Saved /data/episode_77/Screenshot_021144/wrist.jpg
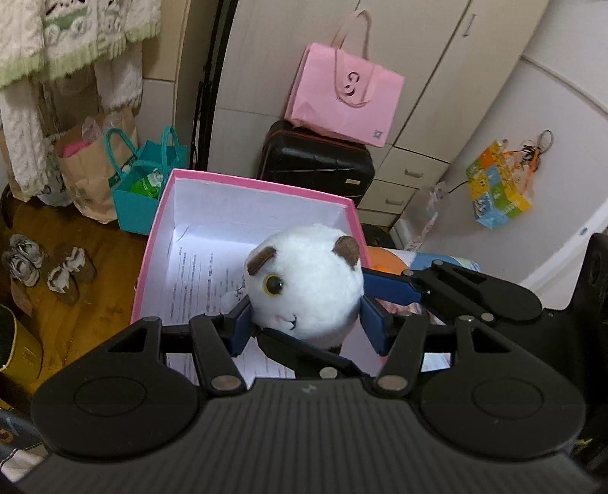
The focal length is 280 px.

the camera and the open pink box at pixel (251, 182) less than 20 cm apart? no
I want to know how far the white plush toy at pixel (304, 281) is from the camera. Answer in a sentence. The white plush toy at pixel (304, 281) lies at roughly 12.1 cm from the camera.
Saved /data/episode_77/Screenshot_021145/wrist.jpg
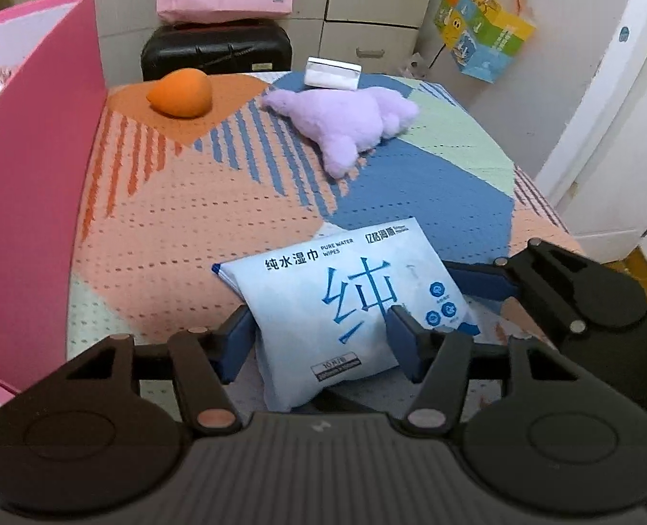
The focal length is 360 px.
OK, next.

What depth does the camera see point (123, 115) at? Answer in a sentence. The distance between the lens and point (123, 115) is 25.5 cm.
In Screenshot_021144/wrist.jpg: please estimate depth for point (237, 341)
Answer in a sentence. The estimated depth of point (237, 341) from the camera is 10.1 cm.
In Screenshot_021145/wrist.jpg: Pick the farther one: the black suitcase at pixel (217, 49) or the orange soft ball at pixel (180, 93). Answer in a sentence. Of the black suitcase at pixel (217, 49) and the orange soft ball at pixel (180, 93), the one with the larger depth is the black suitcase.
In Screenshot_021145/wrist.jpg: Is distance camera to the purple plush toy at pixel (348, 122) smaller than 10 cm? no
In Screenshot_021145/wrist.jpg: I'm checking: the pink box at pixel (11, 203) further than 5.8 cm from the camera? yes
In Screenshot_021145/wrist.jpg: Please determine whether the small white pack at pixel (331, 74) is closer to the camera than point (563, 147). yes
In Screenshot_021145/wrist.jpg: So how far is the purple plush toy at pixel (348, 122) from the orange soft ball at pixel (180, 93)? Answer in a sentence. The purple plush toy at pixel (348, 122) and the orange soft ball at pixel (180, 93) are 13.3 cm apart.
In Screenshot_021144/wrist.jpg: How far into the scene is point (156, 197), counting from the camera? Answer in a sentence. The distance from the camera to point (156, 197) is 78.8 cm.
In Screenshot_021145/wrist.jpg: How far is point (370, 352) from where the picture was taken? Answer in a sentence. Along the camera's viewing axis, point (370, 352) is 15.9 cm out.
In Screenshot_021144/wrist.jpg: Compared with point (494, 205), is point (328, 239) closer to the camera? yes
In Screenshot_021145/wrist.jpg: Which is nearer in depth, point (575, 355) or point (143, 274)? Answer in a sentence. Of point (575, 355) and point (143, 274), nearest the camera position is point (575, 355).
